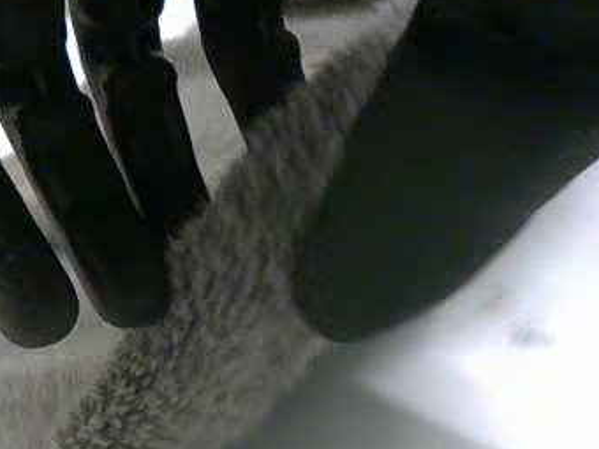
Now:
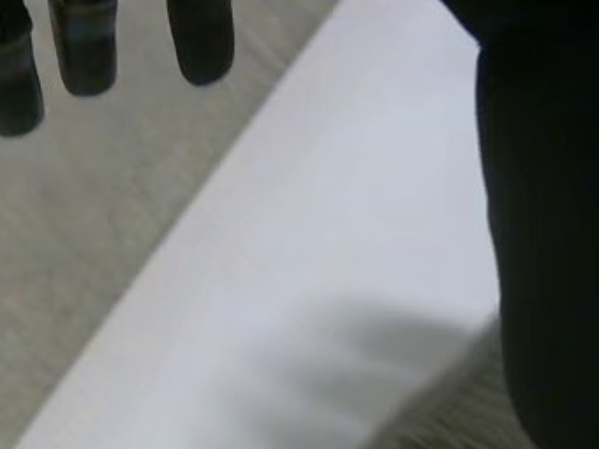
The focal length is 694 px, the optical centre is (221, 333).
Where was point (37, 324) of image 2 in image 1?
out of view
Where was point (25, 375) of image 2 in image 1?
out of view
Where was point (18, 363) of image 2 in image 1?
out of view
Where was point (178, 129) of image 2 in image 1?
out of view
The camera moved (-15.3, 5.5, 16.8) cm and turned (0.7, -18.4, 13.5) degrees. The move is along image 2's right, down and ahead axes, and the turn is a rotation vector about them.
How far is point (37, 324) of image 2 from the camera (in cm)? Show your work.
Match in image 1: out of view, so can't triangulate
Estimated depth ≈ 55.3 cm
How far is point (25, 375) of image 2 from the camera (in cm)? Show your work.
Match in image 1: out of view, so can't triangulate
Estimated depth ≈ 55.6 cm
